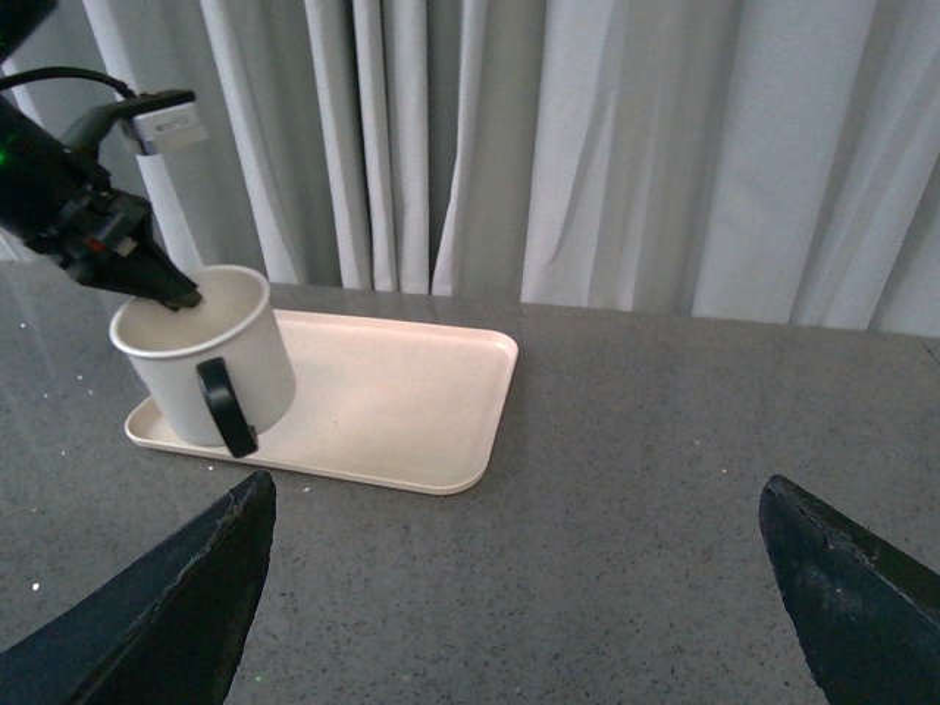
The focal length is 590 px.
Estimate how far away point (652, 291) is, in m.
0.653
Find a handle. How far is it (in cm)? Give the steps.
Position in the image: (240, 436)
Edges: (206, 362), (247, 454)
Apparent size = √((247 − 206)² + (454 − 362)²) = 101 px
Actual size ≈ 6.4 cm
Depth = focal length × actual size / apparent size = 590 × 6.4 / 101 = 37.4 cm
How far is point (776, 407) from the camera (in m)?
0.514
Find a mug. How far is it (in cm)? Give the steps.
Position in the image: (210, 360)
Edges: (151, 394), (279, 335)
Apparent size = √((279 − 151)² + (394 − 335)²) = 141 px
Actual size ≈ 8.9 cm
Depth = focal length × actual size / apparent size = 590 × 8.9 / 141 = 37.2 cm
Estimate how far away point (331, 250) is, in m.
0.722
